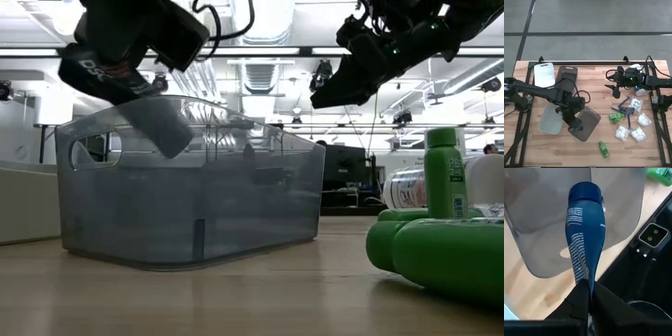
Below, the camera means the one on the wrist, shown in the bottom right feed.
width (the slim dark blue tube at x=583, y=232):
2.7 cm
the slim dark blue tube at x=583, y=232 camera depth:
11.1 cm
